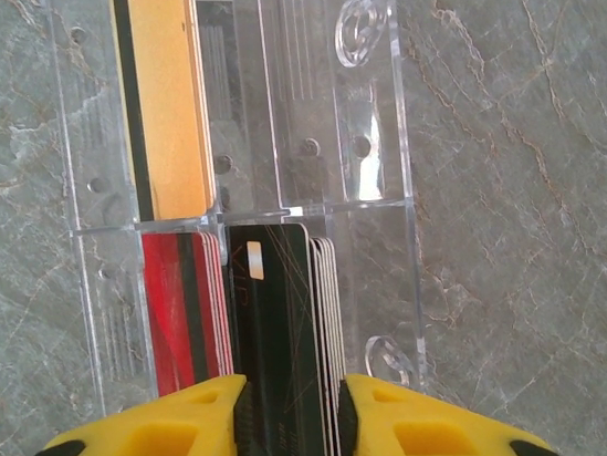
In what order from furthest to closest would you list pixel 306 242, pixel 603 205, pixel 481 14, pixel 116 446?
pixel 603 205 → pixel 481 14 → pixel 306 242 → pixel 116 446

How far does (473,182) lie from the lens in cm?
22.8

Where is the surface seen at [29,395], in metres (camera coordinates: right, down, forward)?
(-0.115, 0.070, 0.176)

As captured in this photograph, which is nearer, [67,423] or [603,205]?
[67,423]

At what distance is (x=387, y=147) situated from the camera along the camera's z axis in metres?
0.214

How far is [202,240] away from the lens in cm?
12.2

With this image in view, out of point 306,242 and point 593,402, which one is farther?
point 593,402

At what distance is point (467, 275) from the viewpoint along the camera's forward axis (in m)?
0.228

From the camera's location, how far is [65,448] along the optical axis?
0.200 feet

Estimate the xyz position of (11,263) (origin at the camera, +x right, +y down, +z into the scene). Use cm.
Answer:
(-12.0, 1.5, 17.3)

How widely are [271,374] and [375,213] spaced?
0.391 ft

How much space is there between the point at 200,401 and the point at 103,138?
139mm

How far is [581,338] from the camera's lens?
24.9 cm

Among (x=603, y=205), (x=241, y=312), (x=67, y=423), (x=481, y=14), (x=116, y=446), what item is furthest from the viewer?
(x=603, y=205)

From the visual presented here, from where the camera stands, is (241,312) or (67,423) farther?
(67,423)

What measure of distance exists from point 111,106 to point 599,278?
0.275 m

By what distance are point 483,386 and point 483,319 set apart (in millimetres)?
37

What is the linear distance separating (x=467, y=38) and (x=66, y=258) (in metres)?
0.219

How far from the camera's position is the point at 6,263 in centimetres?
17.2

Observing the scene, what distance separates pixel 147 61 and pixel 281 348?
96 millimetres

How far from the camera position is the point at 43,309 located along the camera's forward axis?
0.579ft

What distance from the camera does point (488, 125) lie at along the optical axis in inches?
9.01

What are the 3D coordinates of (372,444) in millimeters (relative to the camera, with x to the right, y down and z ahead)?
(10, 33, 65)
